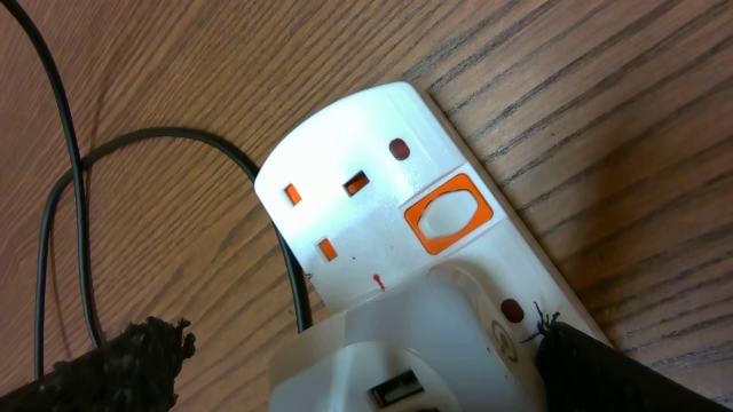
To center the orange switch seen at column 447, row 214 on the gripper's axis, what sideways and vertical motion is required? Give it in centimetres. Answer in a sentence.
To line the gripper up with the orange switch seen at column 447, row 214 in its own frame, it should move 2.4 cm to the right and 2.5 cm up.
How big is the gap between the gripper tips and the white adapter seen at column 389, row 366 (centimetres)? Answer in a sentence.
From the fingertips, the distance to the white adapter seen at column 389, row 366 comes to 1.5 cm.
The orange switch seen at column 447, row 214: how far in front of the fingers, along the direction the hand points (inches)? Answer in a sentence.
The along-axis distance from the fingertips to the orange switch seen at column 447, row 214 works out to 0.9 in.
